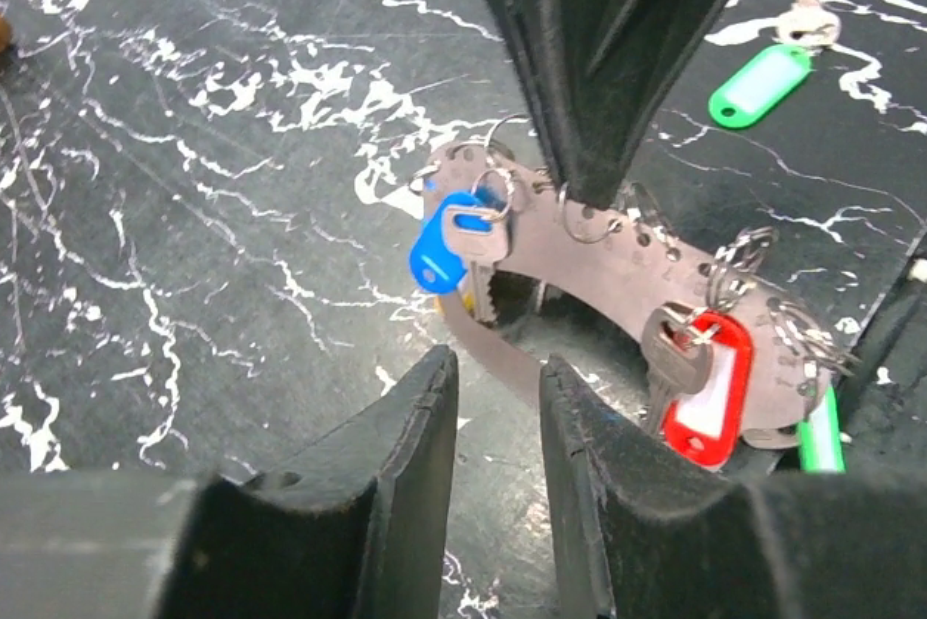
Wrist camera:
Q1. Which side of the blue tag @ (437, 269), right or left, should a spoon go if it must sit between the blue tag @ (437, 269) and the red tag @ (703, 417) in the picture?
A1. right

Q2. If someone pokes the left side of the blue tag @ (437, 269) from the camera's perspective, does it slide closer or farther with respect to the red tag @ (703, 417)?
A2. closer

